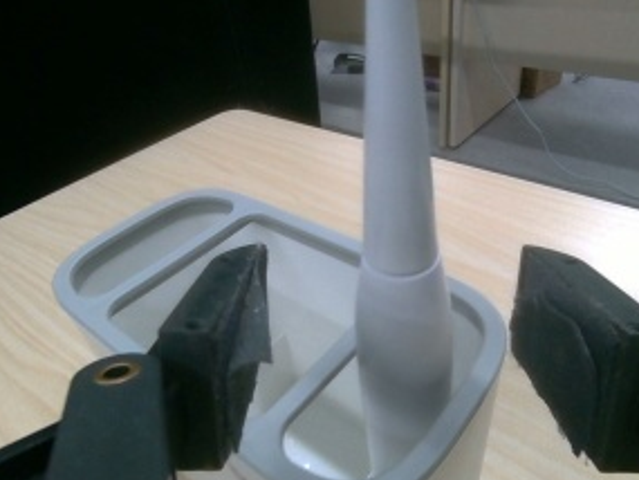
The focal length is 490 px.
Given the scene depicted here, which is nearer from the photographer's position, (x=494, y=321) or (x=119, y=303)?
(x=494, y=321)

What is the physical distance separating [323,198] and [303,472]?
314 millimetres

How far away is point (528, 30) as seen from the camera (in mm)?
1344

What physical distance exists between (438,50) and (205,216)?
1.516 metres

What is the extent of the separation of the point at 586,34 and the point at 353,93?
40.80 inches

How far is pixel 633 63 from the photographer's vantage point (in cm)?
121.8

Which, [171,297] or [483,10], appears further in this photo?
[483,10]

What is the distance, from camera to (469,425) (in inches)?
4.46

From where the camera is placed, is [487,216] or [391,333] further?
[487,216]

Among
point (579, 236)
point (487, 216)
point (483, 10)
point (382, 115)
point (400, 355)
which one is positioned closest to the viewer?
point (382, 115)

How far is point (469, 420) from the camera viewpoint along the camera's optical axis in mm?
111

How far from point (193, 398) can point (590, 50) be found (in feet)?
4.934

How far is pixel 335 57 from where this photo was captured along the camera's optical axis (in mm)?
2525

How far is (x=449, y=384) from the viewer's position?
12.0 cm

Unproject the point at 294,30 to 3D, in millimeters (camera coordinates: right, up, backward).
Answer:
(-52, 453, -1061)

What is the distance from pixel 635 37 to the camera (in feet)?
3.895

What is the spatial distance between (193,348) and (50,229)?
1.342ft

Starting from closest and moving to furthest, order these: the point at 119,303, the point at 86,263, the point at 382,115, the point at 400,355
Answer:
the point at 382,115 < the point at 400,355 < the point at 119,303 < the point at 86,263

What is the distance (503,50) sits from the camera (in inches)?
55.79

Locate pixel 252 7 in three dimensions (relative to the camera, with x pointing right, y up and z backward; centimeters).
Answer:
(-13.1, 45.9, -97.5)

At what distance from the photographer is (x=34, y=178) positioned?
2.368ft

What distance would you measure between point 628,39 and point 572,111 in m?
0.612

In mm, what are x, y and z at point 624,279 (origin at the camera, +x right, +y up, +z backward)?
(190, -24, -291)
